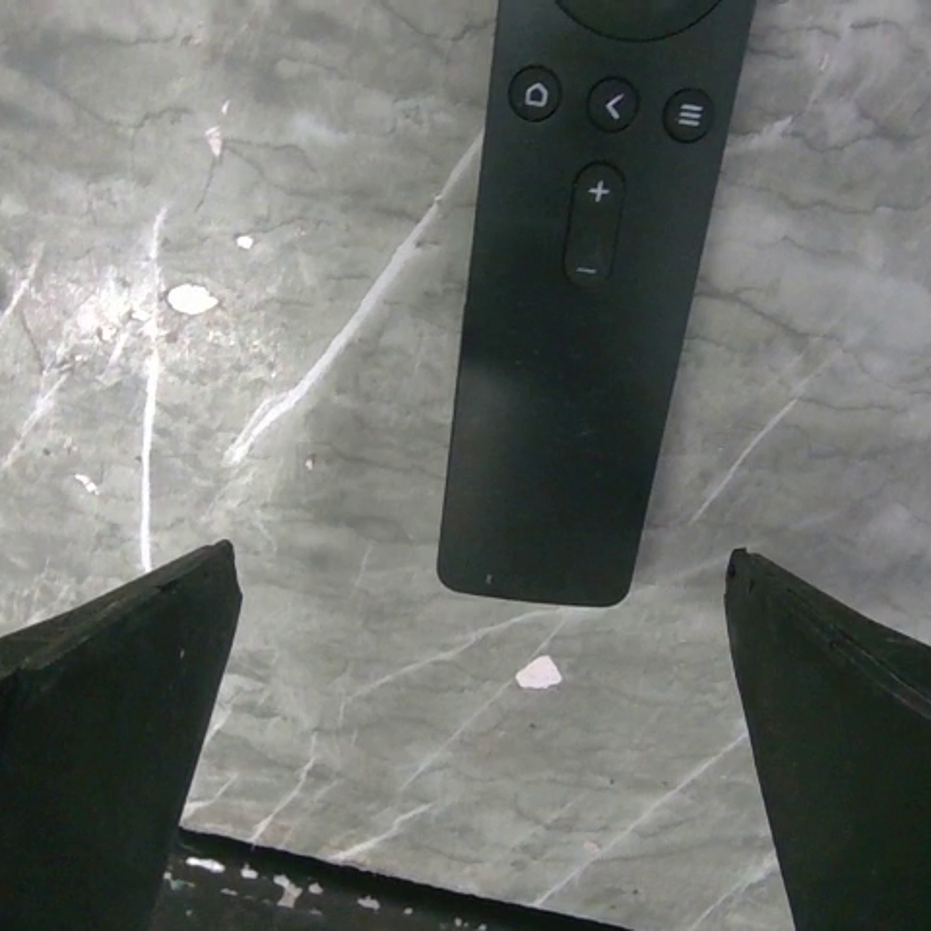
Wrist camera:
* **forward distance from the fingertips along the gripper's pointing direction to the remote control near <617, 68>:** 45 mm.
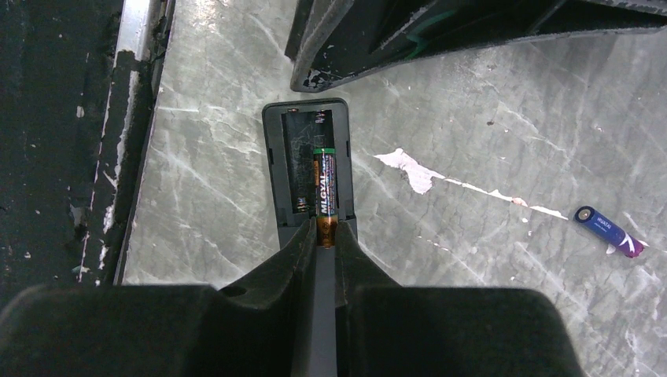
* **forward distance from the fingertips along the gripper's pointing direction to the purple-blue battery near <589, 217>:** 21 mm.
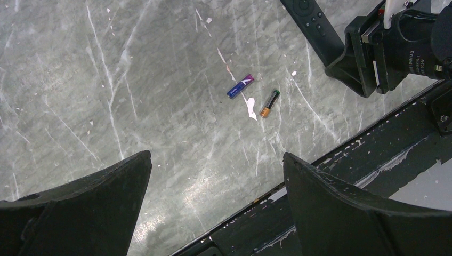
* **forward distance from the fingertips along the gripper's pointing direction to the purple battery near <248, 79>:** 173 mm.
